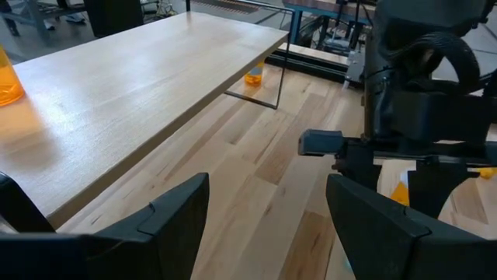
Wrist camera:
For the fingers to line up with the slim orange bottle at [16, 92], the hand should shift 20.7 centimetres left.
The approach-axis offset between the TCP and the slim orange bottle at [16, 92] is 11.4 centimetres.
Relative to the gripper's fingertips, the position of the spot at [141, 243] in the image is lower.
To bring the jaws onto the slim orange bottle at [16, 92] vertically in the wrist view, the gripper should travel 2.3 centimetres up.
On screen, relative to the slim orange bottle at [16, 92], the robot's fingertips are lower.
